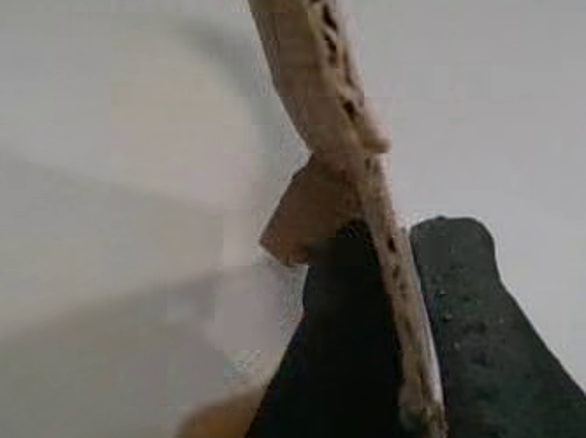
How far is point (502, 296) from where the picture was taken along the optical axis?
0.240ft

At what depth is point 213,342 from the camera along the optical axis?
0.166 meters

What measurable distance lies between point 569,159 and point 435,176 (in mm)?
49

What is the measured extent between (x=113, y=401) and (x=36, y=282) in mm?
43

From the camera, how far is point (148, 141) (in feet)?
0.752

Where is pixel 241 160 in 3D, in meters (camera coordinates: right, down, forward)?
(-0.015, -0.018, 0.223)

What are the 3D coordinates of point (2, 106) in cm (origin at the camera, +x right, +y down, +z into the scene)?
(-9.5, -3.7, 24.1)

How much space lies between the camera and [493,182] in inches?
8.60

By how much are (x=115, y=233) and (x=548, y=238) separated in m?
0.119

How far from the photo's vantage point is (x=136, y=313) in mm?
172

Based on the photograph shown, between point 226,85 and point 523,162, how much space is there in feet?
0.352

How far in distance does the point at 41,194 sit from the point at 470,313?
164 millimetres

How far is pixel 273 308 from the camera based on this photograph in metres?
0.175

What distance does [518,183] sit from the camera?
218 millimetres

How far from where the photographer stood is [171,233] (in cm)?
19.6

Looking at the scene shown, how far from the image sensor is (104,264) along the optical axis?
185mm

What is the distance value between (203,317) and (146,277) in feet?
0.067

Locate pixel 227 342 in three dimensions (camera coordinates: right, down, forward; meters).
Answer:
(-0.015, 0.028, 0.167)
